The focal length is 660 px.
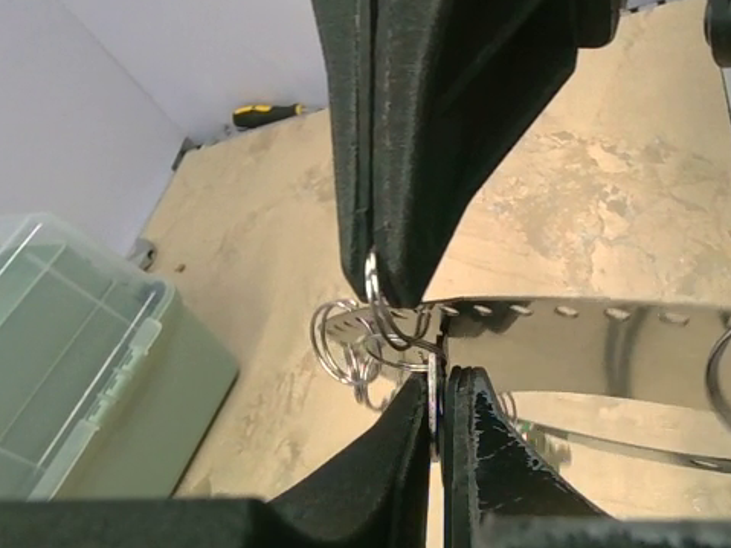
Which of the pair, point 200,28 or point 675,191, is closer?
point 675,191

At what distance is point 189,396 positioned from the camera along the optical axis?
1.860 ft

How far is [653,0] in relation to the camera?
0.692 metres

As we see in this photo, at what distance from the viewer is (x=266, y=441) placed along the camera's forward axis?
0.548 meters

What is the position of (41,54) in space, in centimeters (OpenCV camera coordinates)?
(-38.2, -26.5, 86.7)

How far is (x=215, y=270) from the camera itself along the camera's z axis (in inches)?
29.38

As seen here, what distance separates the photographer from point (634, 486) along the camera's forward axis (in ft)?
1.189

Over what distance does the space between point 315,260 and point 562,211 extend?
9.96 inches

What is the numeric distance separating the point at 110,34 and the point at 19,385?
61.0cm

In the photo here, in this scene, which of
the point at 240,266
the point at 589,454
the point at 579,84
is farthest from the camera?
the point at 240,266

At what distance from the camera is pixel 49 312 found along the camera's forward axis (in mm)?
484

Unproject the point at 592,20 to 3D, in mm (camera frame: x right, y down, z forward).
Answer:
(54, -60, 148)

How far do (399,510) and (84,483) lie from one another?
464 millimetres

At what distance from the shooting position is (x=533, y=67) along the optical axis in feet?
0.481

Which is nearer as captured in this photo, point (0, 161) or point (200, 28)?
point (0, 161)

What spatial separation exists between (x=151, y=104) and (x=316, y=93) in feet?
0.800

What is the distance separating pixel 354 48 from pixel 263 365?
51.3 cm

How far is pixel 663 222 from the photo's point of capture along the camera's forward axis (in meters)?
0.465

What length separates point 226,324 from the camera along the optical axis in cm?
67.6

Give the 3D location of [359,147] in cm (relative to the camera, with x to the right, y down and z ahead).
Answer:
(-0.1, -2.2, 11.9)

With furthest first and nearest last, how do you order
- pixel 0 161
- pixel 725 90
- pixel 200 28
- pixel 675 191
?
pixel 200 28
pixel 0 161
pixel 725 90
pixel 675 191

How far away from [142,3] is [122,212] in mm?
264

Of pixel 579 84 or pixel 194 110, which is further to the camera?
pixel 194 110
